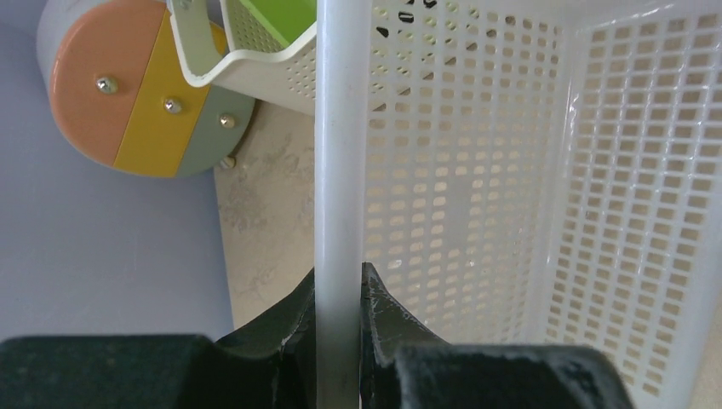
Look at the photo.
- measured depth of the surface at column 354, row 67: 9cm
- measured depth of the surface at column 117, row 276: 52cm
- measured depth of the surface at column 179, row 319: 56cm
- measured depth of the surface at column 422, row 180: 25cm
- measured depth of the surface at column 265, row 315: 9cm
